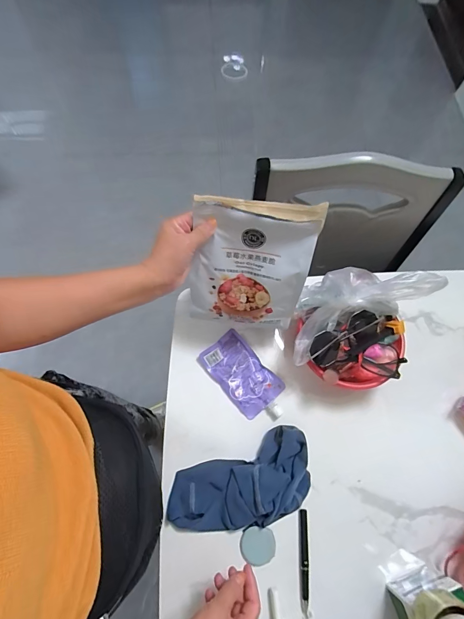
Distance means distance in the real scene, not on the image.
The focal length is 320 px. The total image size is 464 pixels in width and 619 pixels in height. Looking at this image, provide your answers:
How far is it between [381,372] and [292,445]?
7.34 inches

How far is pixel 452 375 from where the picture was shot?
61.0 centimetres

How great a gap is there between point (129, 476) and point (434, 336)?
596 mm

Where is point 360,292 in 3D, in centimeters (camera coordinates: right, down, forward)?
(20.0, -2.7, 50.7)

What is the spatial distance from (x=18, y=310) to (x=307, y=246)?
35.4cm

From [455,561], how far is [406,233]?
59.0 centimetres

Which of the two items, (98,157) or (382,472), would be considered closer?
(382,472)

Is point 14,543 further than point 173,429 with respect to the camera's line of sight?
No

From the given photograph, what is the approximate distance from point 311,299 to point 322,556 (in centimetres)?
39.5

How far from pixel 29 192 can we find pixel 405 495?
1.844 m

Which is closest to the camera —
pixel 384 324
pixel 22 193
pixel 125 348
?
pixel 384 324

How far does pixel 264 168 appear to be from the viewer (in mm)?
573

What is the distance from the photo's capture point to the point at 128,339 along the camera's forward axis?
4.418 feet

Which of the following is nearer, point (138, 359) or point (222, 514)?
point (222, 514)

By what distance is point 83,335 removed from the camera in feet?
4.211

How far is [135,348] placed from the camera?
136.3 cm

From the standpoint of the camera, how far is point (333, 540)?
1.668 feet

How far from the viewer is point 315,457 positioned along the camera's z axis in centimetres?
54.6

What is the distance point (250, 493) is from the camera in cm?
49.2

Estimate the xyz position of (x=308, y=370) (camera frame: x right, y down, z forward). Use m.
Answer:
(0.161, 0.129, 0.684)

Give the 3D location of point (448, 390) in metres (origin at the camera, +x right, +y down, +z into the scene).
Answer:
(0.399, 0.149, 0.600)

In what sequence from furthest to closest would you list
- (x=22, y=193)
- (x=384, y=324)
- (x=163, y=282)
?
(x=22, y=193) → (x=384, y=324) → (x=163, y=282)

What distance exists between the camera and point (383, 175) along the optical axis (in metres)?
0.596
